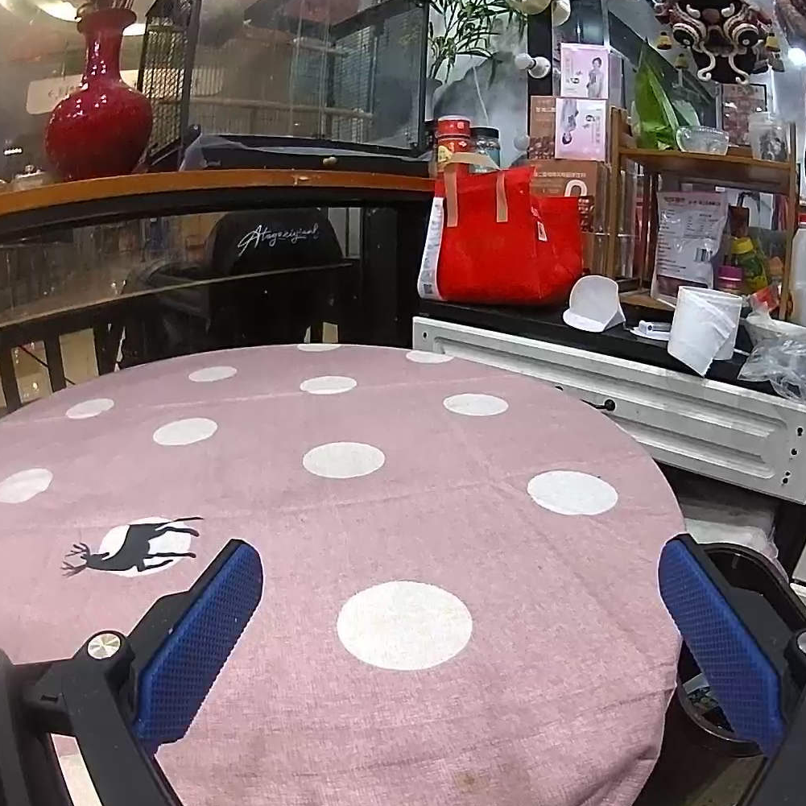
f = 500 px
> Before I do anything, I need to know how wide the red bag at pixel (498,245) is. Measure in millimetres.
About 304 millimetres.
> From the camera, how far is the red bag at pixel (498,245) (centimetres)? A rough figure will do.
About 87 centimetres.
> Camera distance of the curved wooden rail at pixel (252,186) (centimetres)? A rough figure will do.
About 65 centimetres.
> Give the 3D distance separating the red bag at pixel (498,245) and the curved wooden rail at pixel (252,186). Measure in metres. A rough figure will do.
About 0.45 metres.
